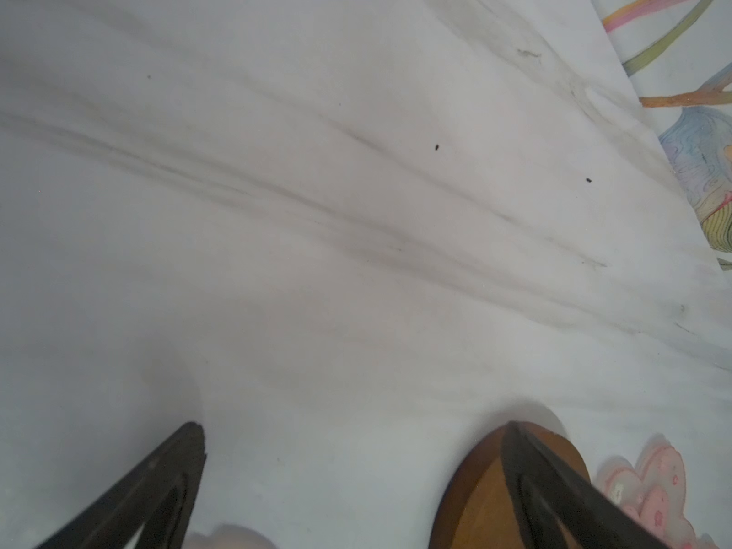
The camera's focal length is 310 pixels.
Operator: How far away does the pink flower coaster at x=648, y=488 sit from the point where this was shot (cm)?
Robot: 21.7 cm.
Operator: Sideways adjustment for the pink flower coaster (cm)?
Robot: Right by 21.0 cm.
